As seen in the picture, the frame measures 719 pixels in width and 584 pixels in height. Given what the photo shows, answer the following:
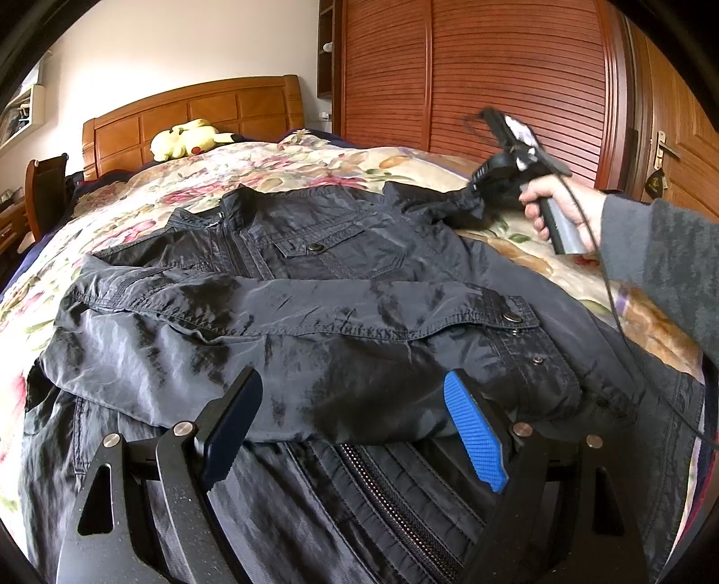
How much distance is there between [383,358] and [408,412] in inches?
1.66

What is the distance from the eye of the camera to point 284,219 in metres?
0.388

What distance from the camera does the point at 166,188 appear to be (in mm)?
775

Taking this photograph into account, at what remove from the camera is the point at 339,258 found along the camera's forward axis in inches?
11.99

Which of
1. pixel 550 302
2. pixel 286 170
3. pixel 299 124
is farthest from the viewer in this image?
pixel 299 124

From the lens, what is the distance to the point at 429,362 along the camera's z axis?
0.558ft

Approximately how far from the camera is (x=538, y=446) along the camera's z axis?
60 mm

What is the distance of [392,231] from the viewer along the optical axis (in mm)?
348

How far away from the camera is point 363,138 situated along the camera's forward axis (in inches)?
47.32

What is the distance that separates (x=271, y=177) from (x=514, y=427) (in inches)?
29.11

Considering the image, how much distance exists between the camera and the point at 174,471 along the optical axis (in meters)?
0.051

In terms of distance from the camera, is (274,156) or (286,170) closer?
(286,170)

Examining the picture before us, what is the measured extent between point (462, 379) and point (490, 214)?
14.81 inches

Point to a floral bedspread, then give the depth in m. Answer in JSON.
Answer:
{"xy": [314, 166], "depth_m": 0.735}

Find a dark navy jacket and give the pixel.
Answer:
[323, 278]

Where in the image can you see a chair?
[45, 193]

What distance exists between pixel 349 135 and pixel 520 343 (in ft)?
4.760

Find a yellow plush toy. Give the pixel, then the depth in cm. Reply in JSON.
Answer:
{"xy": [188, 137], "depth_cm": 104.8}

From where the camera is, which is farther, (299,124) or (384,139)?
(299,124)

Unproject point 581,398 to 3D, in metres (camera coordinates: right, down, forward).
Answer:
(0.159, 0.065, 0.135)

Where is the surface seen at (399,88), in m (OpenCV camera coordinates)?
(0.195, -0.903, 0.882)
